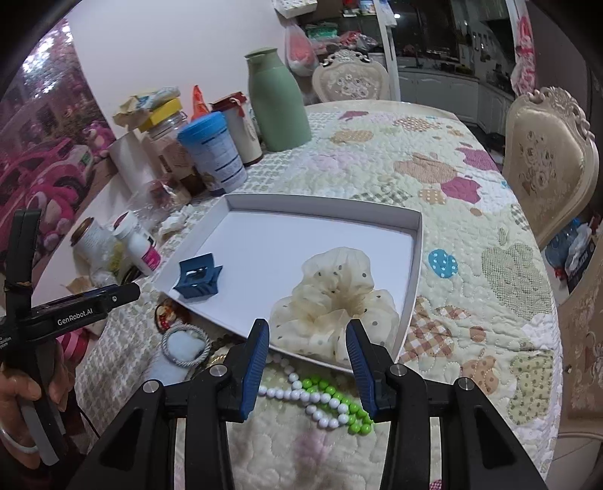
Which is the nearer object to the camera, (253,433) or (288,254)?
(253,433)

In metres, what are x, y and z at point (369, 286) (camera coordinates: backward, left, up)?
(-0.215, -0.063, -0.018)

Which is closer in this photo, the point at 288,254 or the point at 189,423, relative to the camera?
the point at 189,423

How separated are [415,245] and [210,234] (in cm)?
33.3

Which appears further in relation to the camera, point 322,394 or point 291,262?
point 291,262

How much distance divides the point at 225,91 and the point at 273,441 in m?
1.033

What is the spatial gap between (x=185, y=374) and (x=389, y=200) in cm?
36.9

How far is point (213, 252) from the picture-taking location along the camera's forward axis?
0.359 meters

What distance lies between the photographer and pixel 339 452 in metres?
0.159

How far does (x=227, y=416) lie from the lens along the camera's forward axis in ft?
0.207

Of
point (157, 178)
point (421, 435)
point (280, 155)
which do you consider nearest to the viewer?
point (421, 435)

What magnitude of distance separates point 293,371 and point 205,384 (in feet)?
0.525

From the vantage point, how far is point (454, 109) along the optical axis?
83.26 inches

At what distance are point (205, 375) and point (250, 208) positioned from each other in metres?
0.369

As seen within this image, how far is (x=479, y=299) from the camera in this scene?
20.9 cm

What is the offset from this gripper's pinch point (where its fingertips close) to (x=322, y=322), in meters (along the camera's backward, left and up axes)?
(-0.086, -0.017, -0.015)

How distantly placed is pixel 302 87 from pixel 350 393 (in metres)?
1.728

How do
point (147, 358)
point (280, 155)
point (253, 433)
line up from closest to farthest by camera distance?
point (253, 433) → point (147, 358) → point (280, 155)

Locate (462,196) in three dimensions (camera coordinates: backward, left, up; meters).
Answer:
(-0.311, -0.266, 0.119)

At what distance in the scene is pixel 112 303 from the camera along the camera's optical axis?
0.159 meters

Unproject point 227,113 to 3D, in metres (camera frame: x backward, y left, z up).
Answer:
(-0.411, 0.167, 0.341)

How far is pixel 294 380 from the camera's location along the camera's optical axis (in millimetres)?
207

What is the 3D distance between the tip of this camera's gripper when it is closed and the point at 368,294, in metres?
0.105

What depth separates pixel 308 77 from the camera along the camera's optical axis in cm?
117.5

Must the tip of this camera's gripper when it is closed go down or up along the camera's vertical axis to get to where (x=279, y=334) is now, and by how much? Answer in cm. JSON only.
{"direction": "down", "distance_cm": 2.8}

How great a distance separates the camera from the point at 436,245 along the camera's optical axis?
0.267 m

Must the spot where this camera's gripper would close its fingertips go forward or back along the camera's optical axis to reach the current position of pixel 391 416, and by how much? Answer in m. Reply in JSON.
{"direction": "back", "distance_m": 0.066}
